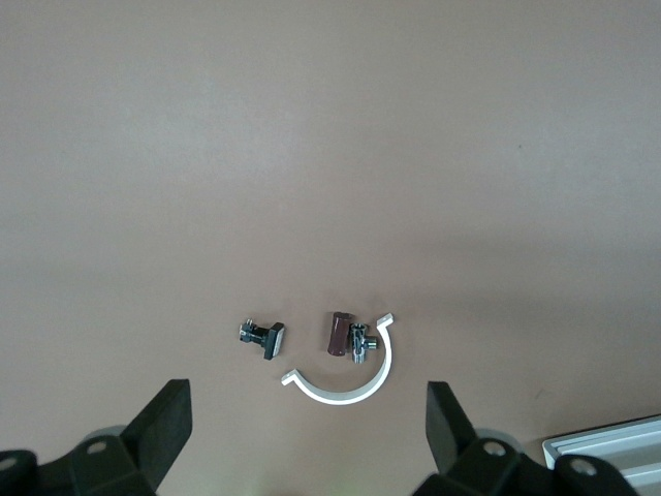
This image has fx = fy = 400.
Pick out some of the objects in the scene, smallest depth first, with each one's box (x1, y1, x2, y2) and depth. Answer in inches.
brown cylinder: [327, 312, 353, 357]; 23.4 in
black metal connector: [350, 323, 378, 364]; 23.9 in
white curved plastic part: [281, 314, 394, 405]; 24.6 in

